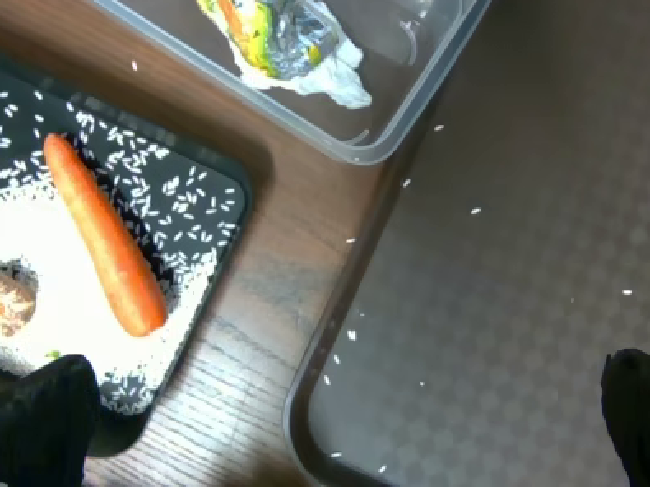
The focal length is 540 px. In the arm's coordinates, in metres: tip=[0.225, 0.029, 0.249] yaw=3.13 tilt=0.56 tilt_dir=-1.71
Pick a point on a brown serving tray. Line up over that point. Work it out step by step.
Brown serving tray: pixel (622, 196)
Where the gripper would land: (318, 282)
Error right in the image ≈ 0.207 m
Error up in the image ≈ 0.058 m
Image right, in the arm's axes = (cos(yaw), sin(yaw)) = (cos(3.13), sin(3.13)) = (-1.000, 0.012)
Image up, in the arm's axes = (-sin(yaw), cos(yaw)) = (-0.012, -1.000)
Move = error right × image right + error up × image up = 0.207 × (-1.000, 0.012) + 0.058 × (-0.012, -1.000) = (-0.208, -0.056) m
Goal = tip + move = (0.225, 0.029) + (-0.208, -0.056) = (0.017, -0.027) m
Length of the move = √((-0.208)² + (-0.056)²) = 0.215 m
Lined up before the move (within 0.02 m)? 0.215 ≥ 0.02, so no
